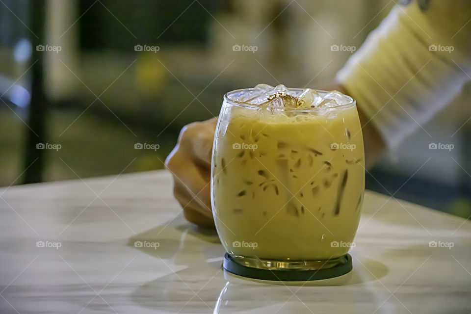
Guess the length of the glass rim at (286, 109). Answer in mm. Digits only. 74
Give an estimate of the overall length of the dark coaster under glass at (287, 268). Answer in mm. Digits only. 71
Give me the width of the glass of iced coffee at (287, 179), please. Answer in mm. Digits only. 85
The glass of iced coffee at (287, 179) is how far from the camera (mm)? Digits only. 469
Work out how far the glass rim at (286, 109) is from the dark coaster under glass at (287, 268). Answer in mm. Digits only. 89
